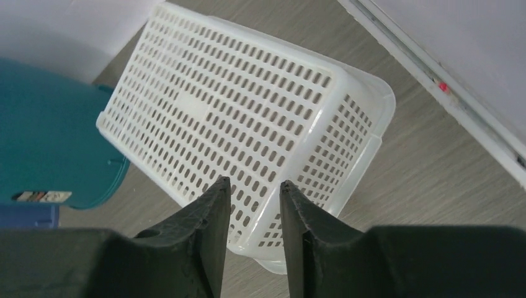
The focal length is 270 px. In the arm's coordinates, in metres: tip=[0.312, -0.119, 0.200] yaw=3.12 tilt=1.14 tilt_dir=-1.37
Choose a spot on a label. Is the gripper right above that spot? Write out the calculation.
Label: at (41, 197)
Spot straight below the gripper: (301, 193)
Gap right in the picture: about -0.401 m
Gap up in the picture: about 0.005 m
Picture right, in the arm's axes = (cos(yaw), sin(yaw)) = (cos(3.12), sin(3.12)) = (-1.000, 0.022)
Picture up, in the arm's axes = (-sin(yaw), cos(yaw)) = (-0.022, -1.000)
Move = gap right * picture right + gap up * picture up = -0.401 * (-1.000, 0.022) + 0.005 * (-0.022, -1.000) = (0.401, -0.014) m
New position = tip + move = (0.312, -0.119) + (0.401, -0.014) = (0.713, -0.133) m
Distance to move = sqrt(0.401^2 + (-0.014)^2) = 0.401 m
Lined up (within 0.02 m)? 0.401 >= 0.02, so no
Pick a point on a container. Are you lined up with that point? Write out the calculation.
Container: at (234, 105)
Spot straight below the gripper: (301, 193)
Gap right in the picture: about -0.064 m
Gap up in the picture: about 0.088 m
Picture right, in the arm's axes = (cos(yaw), sin(yaw)) = (cos(3.12), sin(3.12)) = (-1.000, 0.022)
Picture up, in the arm's axes = (-sin(yaw), cos(yaw)) = (-0.022, -1.000)
Move = gap right * picture right + gap up * picture up = -0.064 * (-1.000, 0.022) + 0.088 * (-0.022, -1.000) = (0.062, -0.089) m
New position = tip + move = (0.312, -0.119) + (0.062, -0.089) = (0.374, -0.208) m
Distance to move = sqrt(0.062^2 + (-0.089)^2) = 0.108 m
Lined up (within 0.02 m)? 0.108 >= 0.02, so no
